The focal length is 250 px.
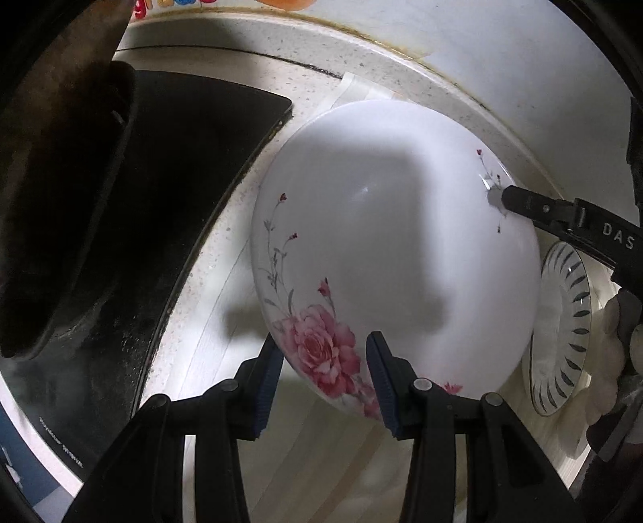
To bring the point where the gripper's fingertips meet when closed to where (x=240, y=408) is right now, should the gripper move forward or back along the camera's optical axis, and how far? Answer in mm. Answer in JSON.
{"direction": "back", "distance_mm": 60}

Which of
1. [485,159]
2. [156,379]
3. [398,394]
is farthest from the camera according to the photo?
[485,159]

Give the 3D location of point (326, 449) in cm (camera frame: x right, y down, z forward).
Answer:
(0.4, 13.2, 14.9)

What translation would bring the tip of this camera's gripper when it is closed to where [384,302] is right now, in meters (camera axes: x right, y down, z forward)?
(0.044, -0.014, 0.035)

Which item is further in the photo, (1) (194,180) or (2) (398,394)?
(1) (194,180)

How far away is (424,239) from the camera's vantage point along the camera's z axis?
0.581 ft

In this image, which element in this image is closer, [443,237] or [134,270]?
[134,270]

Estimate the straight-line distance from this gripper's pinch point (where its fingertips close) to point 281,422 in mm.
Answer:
77

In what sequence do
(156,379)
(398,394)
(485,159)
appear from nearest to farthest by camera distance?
(398,394) → (156,379) → (485,159)

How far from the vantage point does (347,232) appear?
0.161 metres

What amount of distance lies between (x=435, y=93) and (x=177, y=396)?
353 millimetres

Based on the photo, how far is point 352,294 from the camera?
0.518ft

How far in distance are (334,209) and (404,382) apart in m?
0.113

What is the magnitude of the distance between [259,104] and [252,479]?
309 mm

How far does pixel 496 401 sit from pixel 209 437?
0.093m

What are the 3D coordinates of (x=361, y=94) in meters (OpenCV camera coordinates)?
(0.040, -0.177, 0.195)

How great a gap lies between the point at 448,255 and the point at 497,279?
53 millimetres

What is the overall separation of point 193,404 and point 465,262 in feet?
0.671

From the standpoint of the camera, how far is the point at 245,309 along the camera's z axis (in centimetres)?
15.3

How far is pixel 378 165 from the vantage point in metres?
0.162

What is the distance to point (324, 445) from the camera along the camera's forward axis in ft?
0.491

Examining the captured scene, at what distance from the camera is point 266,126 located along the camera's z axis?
0.561ft

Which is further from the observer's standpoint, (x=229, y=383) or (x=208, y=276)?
(x=208, y=276)

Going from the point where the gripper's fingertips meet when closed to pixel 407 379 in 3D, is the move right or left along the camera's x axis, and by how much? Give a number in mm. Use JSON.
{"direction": "right", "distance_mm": 32}

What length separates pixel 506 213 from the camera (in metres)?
0.168

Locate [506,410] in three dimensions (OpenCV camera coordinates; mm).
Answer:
(62, 46, 55)

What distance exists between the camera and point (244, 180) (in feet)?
0.538
